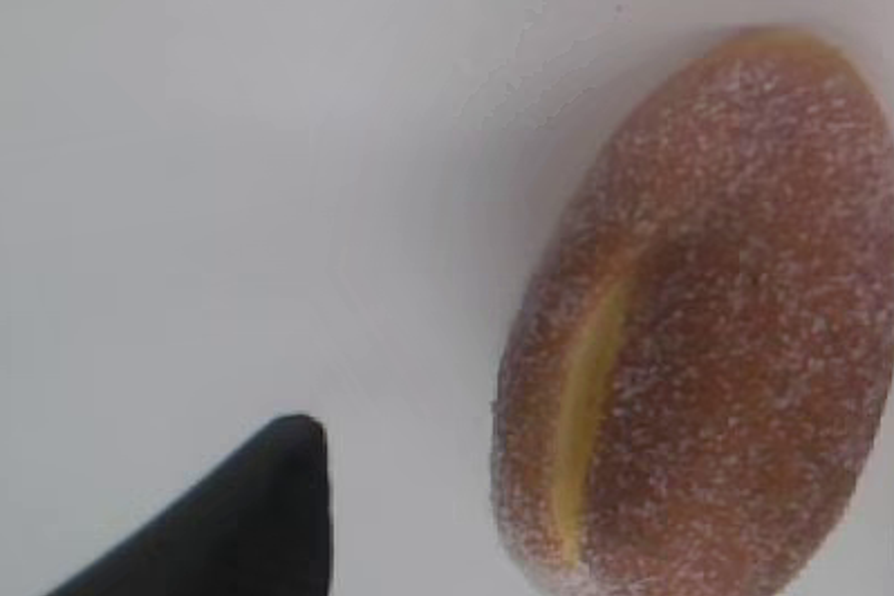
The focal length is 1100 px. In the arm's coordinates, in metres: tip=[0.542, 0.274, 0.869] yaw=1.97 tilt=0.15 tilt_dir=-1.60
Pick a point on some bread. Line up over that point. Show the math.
Bread: pixel (697, 366)
Spot straight below the gripper: (656, 327)
Gap right in the image: about 0.007 m
Gap up in the image: about -0.004 m
Image right, in the arm's axes = (cos(yaw), sin(yaw)) = (cos(1.97), sin(1.97)) = (-0.389, 0.921)
Image up, in the arm's axes = (-sin(yaw), cos(yaw)) = (-0.921, -0.389)
Move = gap right * image right + gap up * image up = 0.007 * (-0.389, 0.921) + (-0.004) * (-0.921, -0.389) = (0.001, 0.008) m
Target = tip + move = (0.542, 0.274) + (0.001, 0.008) = (0.543, 0.282) m
Distance to move = sqrt(0.001^2 + 0.008^2) = 0.008 m
Lined up to begin with (within 0.02 m)? 0.008 < 0.02, so yes
